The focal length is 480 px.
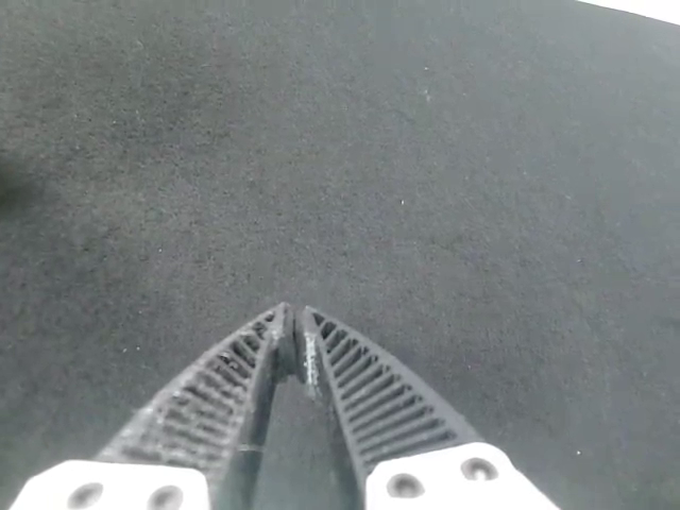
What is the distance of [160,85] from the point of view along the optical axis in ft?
0.743

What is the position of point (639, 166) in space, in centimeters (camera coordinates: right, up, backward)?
(17.3, 4.7, -27.4)

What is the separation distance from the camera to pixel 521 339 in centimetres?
20.6

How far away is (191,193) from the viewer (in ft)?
0.665

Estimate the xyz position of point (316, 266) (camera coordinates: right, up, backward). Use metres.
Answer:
(-0.007, -0.007, -0.200)

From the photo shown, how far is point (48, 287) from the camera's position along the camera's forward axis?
0.562 ft

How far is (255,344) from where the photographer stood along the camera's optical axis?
0.383 ft

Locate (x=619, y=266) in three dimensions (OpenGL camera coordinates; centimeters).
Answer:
(14.0, -0.9, -23.7)

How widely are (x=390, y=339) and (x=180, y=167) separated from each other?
11.5cm

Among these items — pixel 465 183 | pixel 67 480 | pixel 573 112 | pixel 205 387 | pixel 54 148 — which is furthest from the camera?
pixel 573 112

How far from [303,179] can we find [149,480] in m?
0.161

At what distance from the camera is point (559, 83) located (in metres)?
0.295

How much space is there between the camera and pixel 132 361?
167 millimetres

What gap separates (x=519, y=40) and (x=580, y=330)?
0.191m

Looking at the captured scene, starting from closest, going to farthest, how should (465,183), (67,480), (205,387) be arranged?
(67,480) < (205,387) < (465,183)

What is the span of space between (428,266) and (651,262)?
0.399ft

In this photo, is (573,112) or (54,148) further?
(573,112)

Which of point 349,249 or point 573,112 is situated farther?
point 573,112

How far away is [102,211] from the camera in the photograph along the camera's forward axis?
190 mm

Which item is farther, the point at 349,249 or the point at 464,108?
the point at 464,108

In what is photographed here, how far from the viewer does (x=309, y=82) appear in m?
0.249

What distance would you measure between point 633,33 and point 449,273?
0.862 feet

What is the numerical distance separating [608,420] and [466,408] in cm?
6.2
